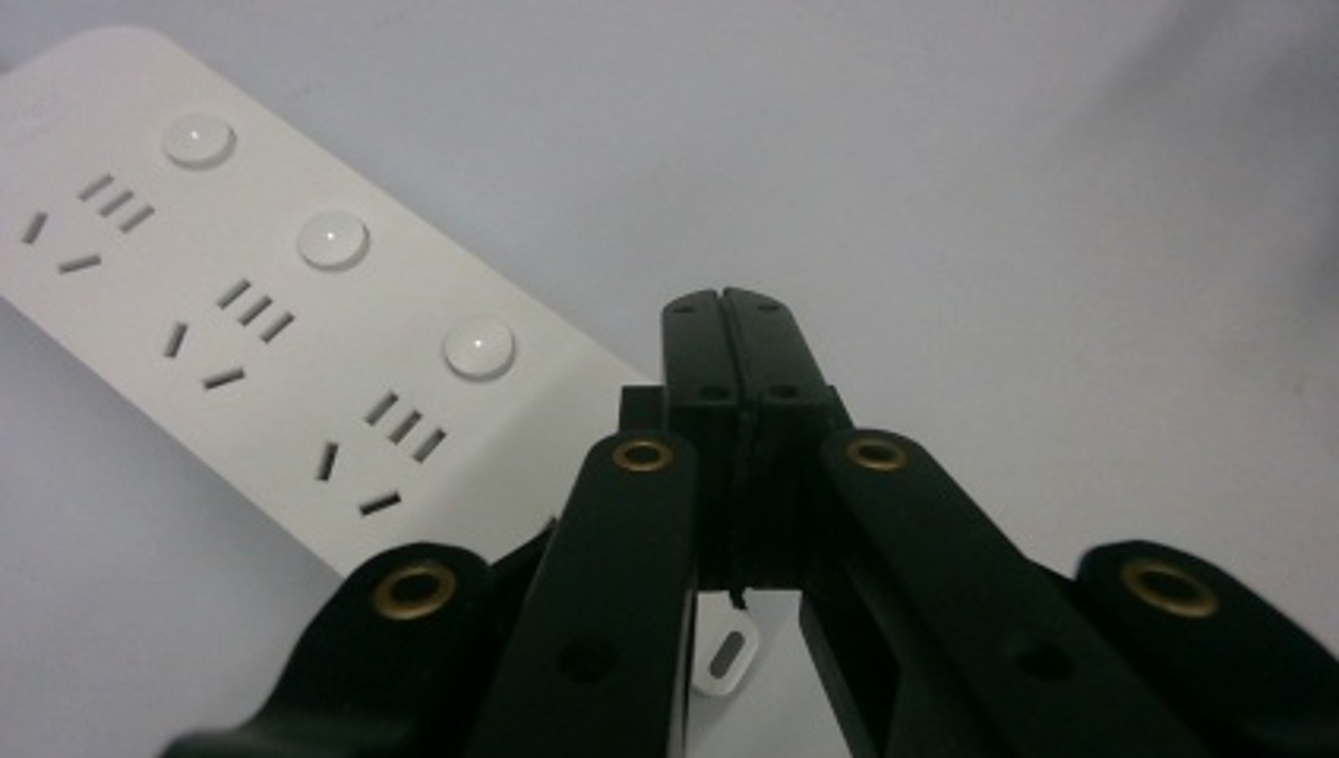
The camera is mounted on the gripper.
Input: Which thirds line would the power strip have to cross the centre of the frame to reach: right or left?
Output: right
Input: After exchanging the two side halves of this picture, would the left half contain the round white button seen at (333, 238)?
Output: no
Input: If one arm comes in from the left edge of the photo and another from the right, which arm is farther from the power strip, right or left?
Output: right
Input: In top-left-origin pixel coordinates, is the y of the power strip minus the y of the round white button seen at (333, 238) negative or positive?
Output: positive
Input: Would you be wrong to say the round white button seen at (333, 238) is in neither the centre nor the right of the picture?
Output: no
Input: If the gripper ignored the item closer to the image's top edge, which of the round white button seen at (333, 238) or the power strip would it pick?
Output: the power strip
